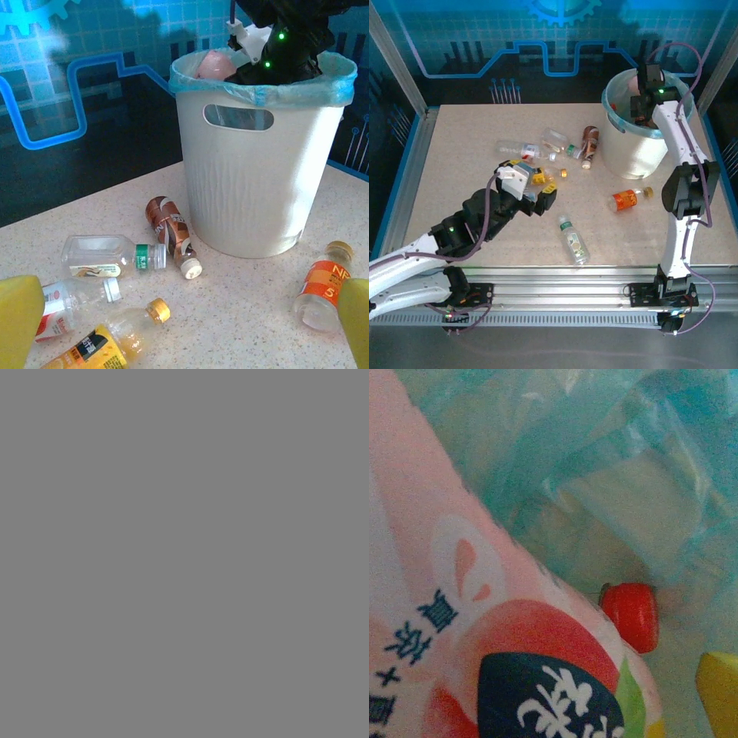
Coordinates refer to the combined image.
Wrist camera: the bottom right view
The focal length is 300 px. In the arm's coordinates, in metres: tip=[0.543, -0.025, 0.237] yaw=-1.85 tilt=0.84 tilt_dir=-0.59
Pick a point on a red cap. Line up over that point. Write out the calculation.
Red cap: at (632, 614)
Going straight down, the gripper lands at: (548, 668)
Offset right in the picture ≈ 0.042 m
Offset up in the picture ≈ 0.020 m
Picture right, in the arm's axes = (cos(yaw), sin(yaw)) = (cos(-1.85), sin(-1.85)) = (-0.276, -0.961)
Picture up, in the arm's axes = (-sin(yaw), cos(yaw)) = (0.961, -0.276)
Move = offset right * picture right + offset up * picture up = 0.042 * (-0.276, -0.961) + 0.020 * (0.961, -0.276) = (0.008, -0.046) m
Goal = tip + move = (0.543, -0.025) + (0.008, -0.046) = (0.551, -0.071) m
Length of the move = sqrt(0.008^2 + (-0.046)^2) = 0.047 m
Lined up before moving (within 0.02 m)? 0.047 >= 0.02, so no
